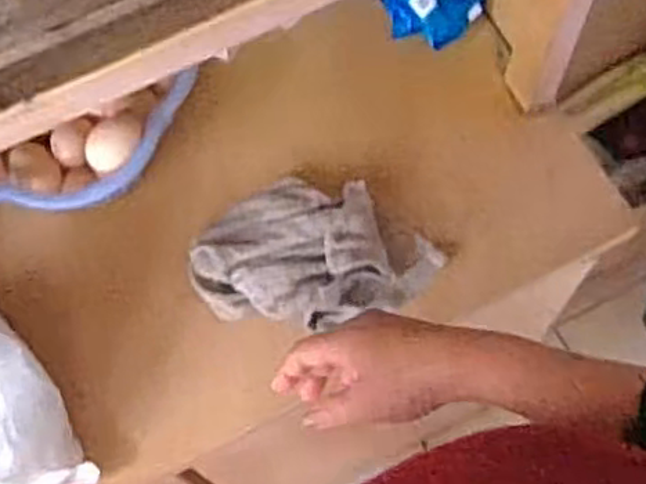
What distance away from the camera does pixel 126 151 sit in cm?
74.2

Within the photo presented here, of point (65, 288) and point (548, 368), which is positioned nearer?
point (548, 368)

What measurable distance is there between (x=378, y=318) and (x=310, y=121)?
352mm

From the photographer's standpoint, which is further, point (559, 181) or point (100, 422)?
point (559, 181)

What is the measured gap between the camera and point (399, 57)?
33.45 inches

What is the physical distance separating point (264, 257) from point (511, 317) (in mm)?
335

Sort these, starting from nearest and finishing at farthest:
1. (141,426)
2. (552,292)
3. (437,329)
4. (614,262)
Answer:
(437,329) < (141,426) < (552,292) < (614,262)

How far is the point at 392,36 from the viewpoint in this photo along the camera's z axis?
2.808 feet

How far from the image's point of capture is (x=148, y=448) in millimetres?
723

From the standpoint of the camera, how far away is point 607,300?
1.477 metres

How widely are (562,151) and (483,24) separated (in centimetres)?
14.7

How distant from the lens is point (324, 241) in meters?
0.750

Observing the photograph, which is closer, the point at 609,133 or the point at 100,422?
the point at 100,422

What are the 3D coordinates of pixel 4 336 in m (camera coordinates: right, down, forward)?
(-0.263, 0.078, 0.714)

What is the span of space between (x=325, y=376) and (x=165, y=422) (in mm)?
192

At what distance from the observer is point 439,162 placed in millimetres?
838

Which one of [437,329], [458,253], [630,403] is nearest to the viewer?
[630,403]

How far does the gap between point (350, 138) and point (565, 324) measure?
0.800 m

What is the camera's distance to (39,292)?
2.565 ft

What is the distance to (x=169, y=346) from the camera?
2.451 feet

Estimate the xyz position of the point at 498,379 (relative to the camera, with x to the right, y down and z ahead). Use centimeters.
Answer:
(10.1, 7.9, 49.4)

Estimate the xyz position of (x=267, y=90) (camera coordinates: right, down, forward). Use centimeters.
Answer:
(-5.4, -14.8, 85.1)

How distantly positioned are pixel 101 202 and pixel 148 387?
0.553ft
